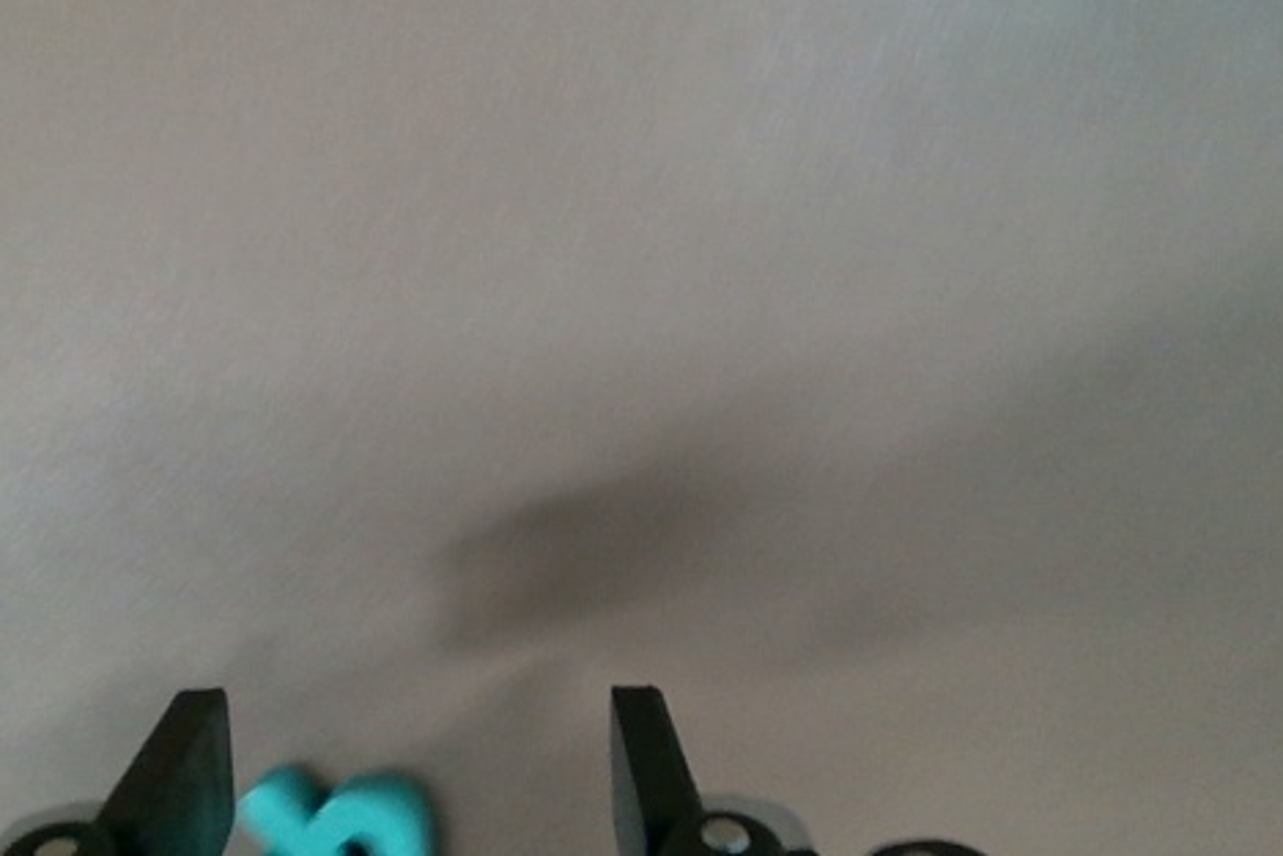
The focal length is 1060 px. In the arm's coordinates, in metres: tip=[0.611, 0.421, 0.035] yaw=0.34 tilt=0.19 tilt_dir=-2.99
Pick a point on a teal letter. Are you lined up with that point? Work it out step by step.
Teal letter: at (335, 843)
Going straight down, the gripper lands at: (467, 641)
Error right in the image ≈ -0.025 m
Error up in the image ≈ -0.038 m
Image right, in the arm's axes = (cos(yaw), sin(yaw)) = (cos(0.34), sin(0.34)) = (0.943, 0.333)
Image up, in the arm's axes = (-sin(yaw), cos(yaw)) = (-0.333, 0.943)
Move = error right × image right + error up × image up = -0.025 × (0.943, 0.333) + (-0.038) × (-0.333, 0.943) = (-0.011, -0.044) m
Goal = tip + move = (0.611, 0.421) + (-0.011, -0.044) = (0.600, 0.377) m
Distance to move = √((-0.011)² + (-0.044)²) = 0.045 m
Lined up (within 0.02 m)? 0.045 ≥ 0.02, so no
